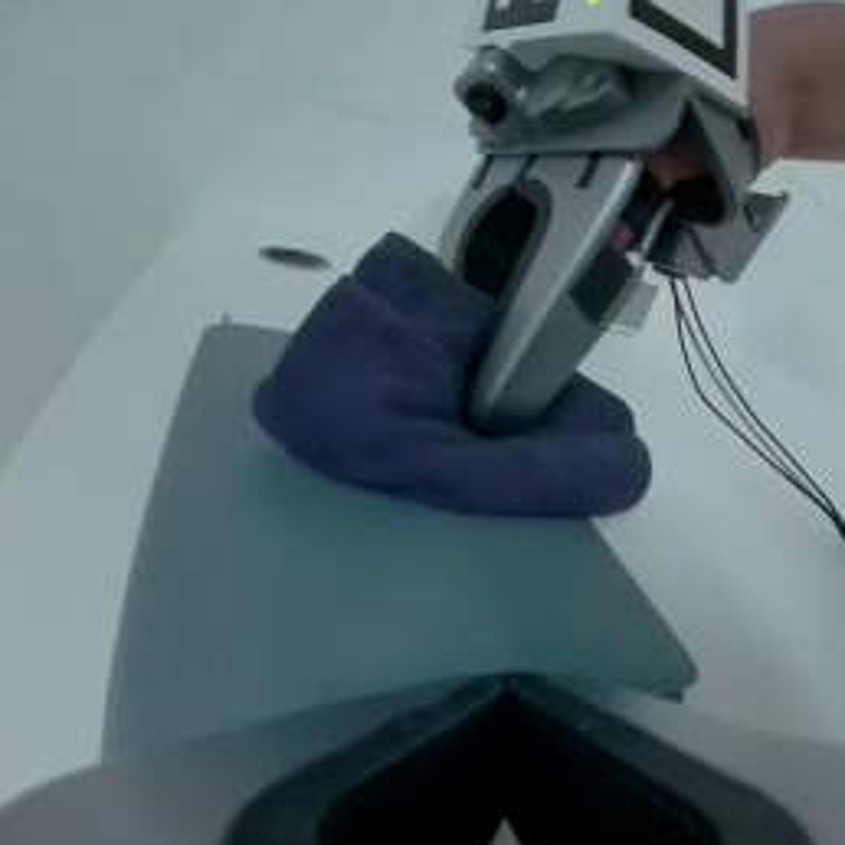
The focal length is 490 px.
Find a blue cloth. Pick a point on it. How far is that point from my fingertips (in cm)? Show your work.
Where the fingertips would meet: pixel (530, 665), depth ≈ 11.0 cm
Blue cloth: pixel (368, 391), depth ≈ 15.2 cm
Forward = object depth - fingertip depth = 15.2 - 11.0 = 4.2 cm
Right of the fingertips ≈ -4.8 cm
Down from the fingertips ≈ -6.8 cm
Total distance = sqrt(forward^2 + right^2 + down^2) = sqrt(4.2^2 + (-4.8)^2 + (-6.8)^2) = 9.3 cm
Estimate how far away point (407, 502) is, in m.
0.156
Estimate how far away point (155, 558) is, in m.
0.119
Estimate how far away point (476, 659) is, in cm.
12.5
